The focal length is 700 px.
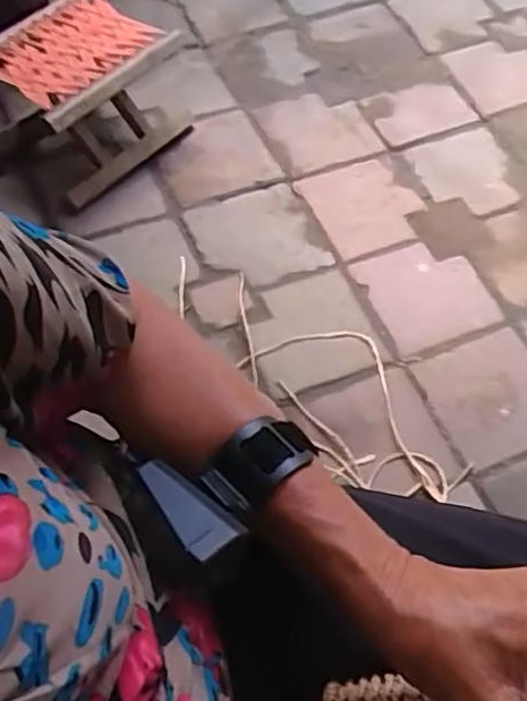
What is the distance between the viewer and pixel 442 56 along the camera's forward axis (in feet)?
4.746

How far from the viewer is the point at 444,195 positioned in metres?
1.258

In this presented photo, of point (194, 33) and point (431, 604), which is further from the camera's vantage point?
point (194, 33)

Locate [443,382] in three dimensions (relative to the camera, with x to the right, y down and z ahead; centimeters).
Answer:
(27.1, 4.8, 104.2)

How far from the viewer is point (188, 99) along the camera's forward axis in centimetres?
137.7

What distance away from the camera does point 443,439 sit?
1004 mm

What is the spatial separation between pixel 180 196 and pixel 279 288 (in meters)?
0.264

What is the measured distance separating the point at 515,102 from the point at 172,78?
2.187ft

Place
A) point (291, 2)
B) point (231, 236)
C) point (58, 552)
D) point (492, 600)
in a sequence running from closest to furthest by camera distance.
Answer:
1. point (58, 552)
2. point (492, 600)
3. point (231, 236)
4. point (291, 2)

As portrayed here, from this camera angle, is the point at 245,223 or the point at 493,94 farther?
the point at 493,94

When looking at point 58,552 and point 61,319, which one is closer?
point 58,552

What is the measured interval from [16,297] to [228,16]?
1.424m

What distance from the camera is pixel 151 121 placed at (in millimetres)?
1293

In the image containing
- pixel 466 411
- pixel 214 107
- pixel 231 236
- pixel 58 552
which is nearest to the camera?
pixel 58 552

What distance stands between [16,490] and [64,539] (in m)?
0.026

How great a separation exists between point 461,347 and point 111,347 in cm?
80.3

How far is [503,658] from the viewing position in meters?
0.287

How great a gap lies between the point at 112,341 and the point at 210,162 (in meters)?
0.984

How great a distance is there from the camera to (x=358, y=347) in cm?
106.6

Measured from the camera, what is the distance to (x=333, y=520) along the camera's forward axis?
0.328 metres

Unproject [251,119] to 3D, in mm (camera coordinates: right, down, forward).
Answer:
(-22, -431, 1345)

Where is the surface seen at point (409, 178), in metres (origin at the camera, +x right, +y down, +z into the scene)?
(0.264, -0.309, 1.271)

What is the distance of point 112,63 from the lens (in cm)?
112.3
